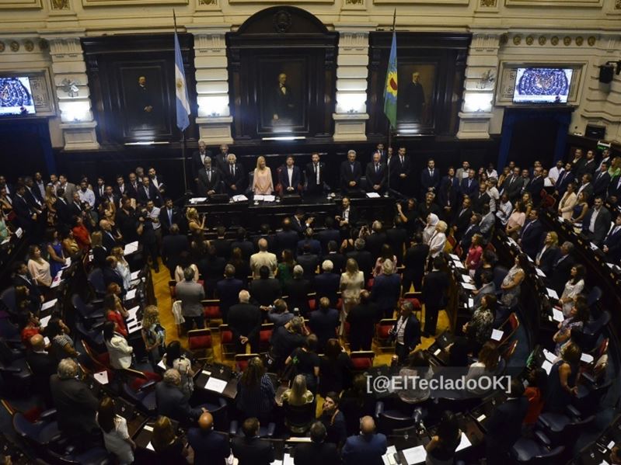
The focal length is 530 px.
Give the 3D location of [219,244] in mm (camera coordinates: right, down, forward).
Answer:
(-1648, 225, 9584)

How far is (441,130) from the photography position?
14878mm

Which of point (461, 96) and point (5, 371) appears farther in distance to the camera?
point (461, 96)

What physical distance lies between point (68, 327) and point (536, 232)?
8.70 meters

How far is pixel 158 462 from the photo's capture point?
5.55 meters

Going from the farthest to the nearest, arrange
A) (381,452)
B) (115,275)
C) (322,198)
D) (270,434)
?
(322,198) → (115,275) → (270,434) → (381,452)

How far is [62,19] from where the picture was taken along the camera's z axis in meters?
12.8

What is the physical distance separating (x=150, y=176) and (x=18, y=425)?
757 centimetres

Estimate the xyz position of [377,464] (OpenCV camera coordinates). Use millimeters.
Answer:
(663, 2310, 5297)

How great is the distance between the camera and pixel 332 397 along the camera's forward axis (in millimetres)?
5678

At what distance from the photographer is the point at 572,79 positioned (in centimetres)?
1489

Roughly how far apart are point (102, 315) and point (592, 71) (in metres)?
14.0

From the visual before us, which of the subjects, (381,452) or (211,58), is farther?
(211,58)

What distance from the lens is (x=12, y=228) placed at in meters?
11.6

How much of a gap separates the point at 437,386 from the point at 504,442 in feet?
3.45

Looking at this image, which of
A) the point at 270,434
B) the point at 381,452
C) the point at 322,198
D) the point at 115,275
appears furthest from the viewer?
the point at 322,198

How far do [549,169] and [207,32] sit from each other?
1028cm

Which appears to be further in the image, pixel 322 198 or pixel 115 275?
pixel 322 198

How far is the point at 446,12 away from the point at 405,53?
60.6 inches

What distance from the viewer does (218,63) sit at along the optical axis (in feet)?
44.1

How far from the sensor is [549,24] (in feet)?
46.7

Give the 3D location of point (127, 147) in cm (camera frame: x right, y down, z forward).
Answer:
(-478, -222, 1379)

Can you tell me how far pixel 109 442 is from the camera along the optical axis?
224 inches
